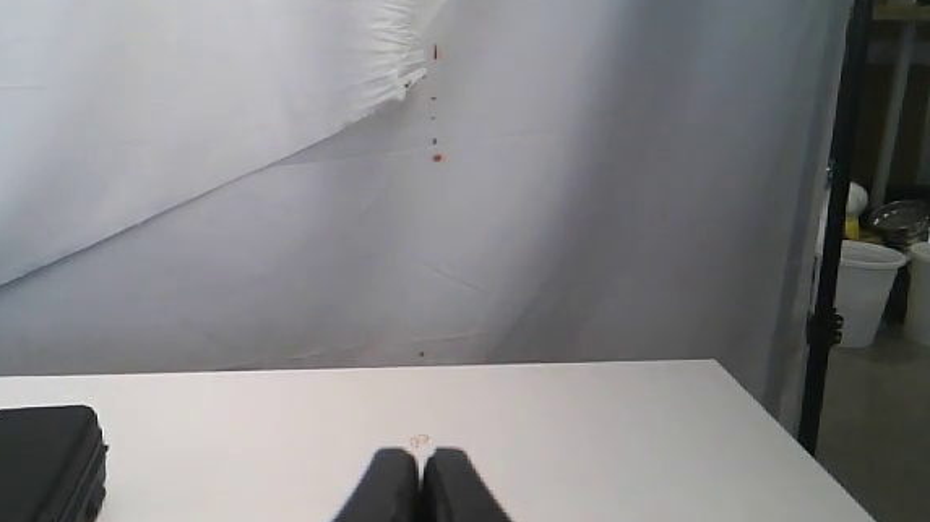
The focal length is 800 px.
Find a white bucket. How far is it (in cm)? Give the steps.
Position in the image: (917, 320)
Edges: (917, 243), (917, 341)
Apparent size = 341 − 243 = 98 px
Real size ≈ 34.3 cm
Distance = focal length × real size ÷ apparent size = 800 × 34.3 ÷ 98 = 280.0 cm
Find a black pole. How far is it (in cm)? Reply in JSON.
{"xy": [823, 325], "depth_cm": 101.9}
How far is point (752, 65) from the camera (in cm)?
96.1
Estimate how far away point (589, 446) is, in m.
0.608
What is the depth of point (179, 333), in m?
1.041
